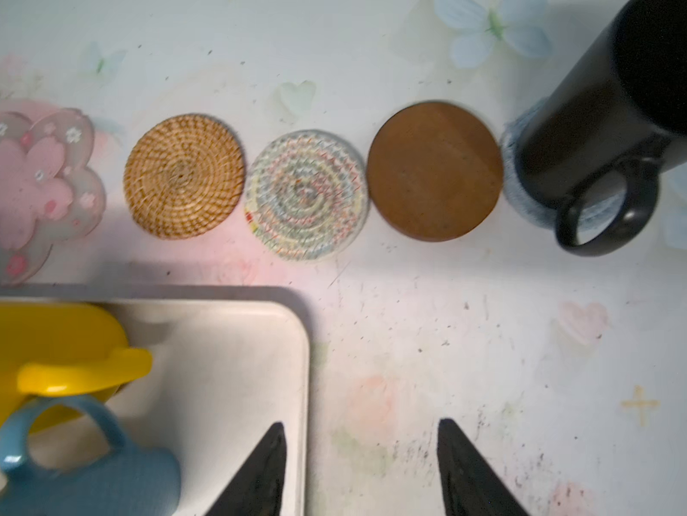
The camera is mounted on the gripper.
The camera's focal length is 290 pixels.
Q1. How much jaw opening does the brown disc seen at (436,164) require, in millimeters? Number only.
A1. 112

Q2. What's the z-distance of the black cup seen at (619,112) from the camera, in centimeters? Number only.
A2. 14.5

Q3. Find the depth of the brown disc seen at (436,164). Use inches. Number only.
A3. 9.5

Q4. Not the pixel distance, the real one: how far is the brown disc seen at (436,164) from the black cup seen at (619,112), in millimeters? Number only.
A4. 116

